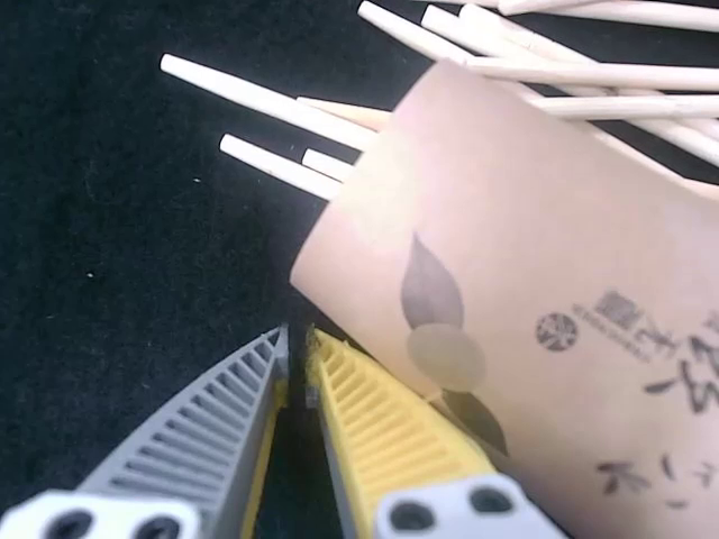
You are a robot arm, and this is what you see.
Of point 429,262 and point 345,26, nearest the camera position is point 429,262.
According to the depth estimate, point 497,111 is 3.1 inches from the camera.
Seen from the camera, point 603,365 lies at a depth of 2.8 inches.
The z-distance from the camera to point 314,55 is 5.4 inches.
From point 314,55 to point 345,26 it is 0.5 inches.
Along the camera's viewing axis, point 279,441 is 5.0 inches out.
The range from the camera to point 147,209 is 5.2 inches.
